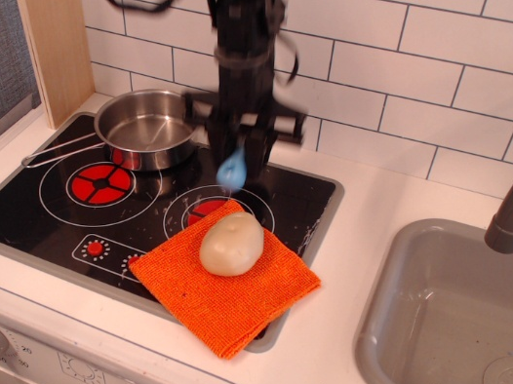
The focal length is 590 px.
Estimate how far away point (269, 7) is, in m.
0.394
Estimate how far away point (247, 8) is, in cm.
39.9
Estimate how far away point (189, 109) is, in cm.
48.4
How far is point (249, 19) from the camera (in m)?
0.399
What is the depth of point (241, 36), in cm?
41.0
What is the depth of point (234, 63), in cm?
41.7
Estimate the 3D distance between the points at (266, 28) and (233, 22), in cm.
2.3
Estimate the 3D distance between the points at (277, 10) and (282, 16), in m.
0.015
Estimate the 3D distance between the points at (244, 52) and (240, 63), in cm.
0.9
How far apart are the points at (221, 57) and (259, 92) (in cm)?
4.4
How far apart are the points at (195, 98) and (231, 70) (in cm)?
4.7
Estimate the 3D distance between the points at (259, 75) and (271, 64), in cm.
2.8
